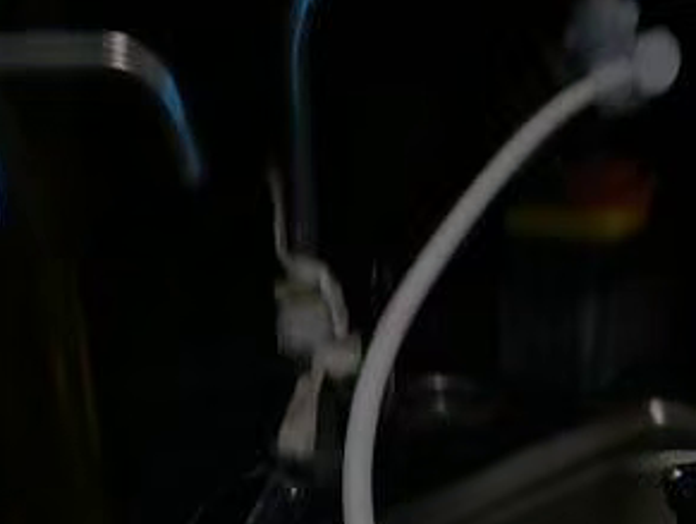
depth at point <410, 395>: 61.0 cm
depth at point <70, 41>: 29.2 cm
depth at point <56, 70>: 29.3 cm
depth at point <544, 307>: 65.9 cm
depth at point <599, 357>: 66.2 cm
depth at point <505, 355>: 68.0 cm
